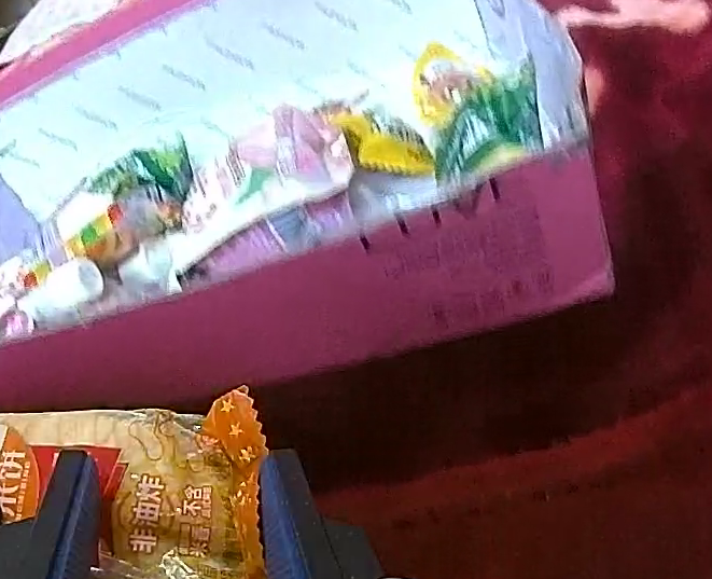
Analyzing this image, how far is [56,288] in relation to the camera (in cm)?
22.1

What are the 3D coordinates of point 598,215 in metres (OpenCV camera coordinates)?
(0.064, -0.019, 0.165)

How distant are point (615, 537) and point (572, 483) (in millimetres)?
20

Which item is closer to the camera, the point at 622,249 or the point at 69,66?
the point at 622,249

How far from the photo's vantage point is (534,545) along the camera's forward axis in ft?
0.471

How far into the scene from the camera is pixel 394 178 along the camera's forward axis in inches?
9.38

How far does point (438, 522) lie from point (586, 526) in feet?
0.128

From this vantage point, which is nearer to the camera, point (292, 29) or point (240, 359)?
point (240, 359)

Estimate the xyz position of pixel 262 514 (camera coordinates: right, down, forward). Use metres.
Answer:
(-0.016, 0.041, 0.115)

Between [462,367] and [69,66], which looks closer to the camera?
[462,367]

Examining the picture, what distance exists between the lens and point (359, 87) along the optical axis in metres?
0.312

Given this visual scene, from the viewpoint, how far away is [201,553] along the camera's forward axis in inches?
4.56

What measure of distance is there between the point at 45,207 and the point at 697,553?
35.3cm

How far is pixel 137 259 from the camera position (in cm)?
23.6

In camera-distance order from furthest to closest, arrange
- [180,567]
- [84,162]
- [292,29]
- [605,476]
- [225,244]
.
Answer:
[84,162] > [292,29] > [225,244] > [605,476] > [180,567]

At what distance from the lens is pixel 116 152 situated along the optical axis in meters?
0.329

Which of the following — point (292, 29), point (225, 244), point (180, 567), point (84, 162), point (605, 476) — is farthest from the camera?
point (84, 162)

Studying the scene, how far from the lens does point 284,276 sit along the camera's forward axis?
169 millimetres

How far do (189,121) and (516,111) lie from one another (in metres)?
0.184

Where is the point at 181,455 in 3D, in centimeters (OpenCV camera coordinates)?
(-3.3, 3.3, 12.3)

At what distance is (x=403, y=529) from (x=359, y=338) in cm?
5.5

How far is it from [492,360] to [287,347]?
0.194 ft

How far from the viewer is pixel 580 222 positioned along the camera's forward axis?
6.49 inches
